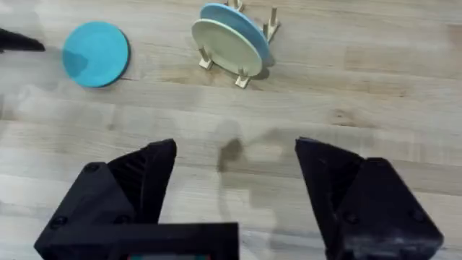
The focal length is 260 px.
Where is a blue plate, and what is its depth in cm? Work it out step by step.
Pixel: (97, 49)
Endpoints: (63, 54), (128, 54)
Size in the image = 128 - 63 = 65 px
Physical size ≈ 11.6 cm
Distance = focal length · physical size / size in the image = 260 · 11.6 / 65 = 46.4 cm
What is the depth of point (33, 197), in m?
0.440
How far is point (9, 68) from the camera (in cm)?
46.3
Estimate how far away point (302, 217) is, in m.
0.415
